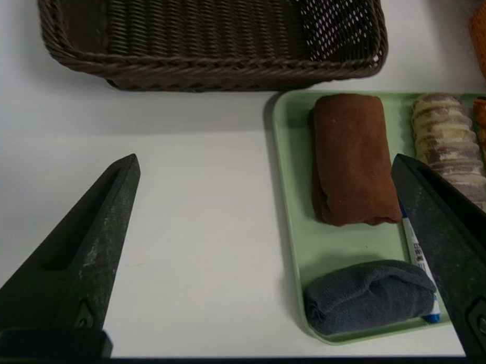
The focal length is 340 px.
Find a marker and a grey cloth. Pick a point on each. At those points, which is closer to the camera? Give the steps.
Marker: pixel (432, 317), depth ≈ 33.9 cm
Grey cloth: pixel (376, 294), depth ≈ 30.2 cm
Comparison: 30.2 < 33.9
Answer: grey cloth
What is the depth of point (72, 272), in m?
0.073
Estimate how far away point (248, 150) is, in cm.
36.8
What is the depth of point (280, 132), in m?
0.379
